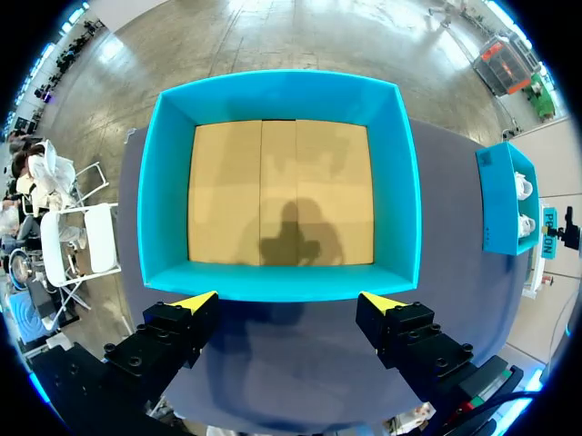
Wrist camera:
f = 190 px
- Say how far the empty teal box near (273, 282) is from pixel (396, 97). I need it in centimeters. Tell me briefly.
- Approximately 32.1 centimetres.
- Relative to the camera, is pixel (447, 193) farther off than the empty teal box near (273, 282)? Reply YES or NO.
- YES.
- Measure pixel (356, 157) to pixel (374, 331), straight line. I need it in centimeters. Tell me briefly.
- They're about 32.5 centimetres apart.
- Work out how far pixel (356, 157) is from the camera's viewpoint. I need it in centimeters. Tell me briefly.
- Looks like 33.9 centimetres.
